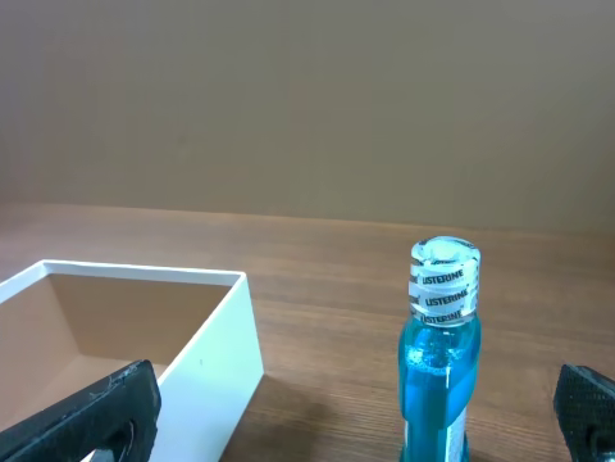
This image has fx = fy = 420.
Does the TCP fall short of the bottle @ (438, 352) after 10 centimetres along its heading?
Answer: No.
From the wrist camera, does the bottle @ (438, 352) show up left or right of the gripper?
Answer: Right.
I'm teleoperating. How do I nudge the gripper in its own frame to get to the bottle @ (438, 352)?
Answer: Right: 3.1 centimetres; down: 5.5 centimetres; forward: 7.3 centimetres.
